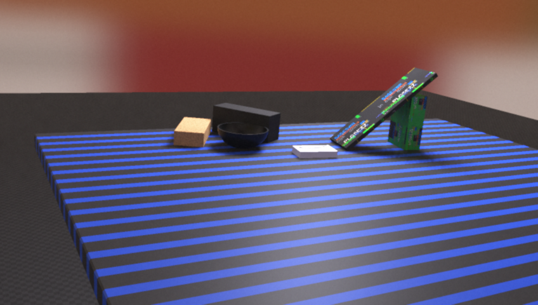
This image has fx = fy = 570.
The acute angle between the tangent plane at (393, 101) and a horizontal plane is 40 degrees.
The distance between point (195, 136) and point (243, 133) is 12 cm.
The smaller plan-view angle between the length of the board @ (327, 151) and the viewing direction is 70 degrees.
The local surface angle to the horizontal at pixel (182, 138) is 90 degrees.
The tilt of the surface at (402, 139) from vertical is 1 degree.
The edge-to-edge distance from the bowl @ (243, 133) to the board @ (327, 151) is 6 cm.
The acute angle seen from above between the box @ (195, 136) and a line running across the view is 90 degrees.
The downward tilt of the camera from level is 15 degrees.
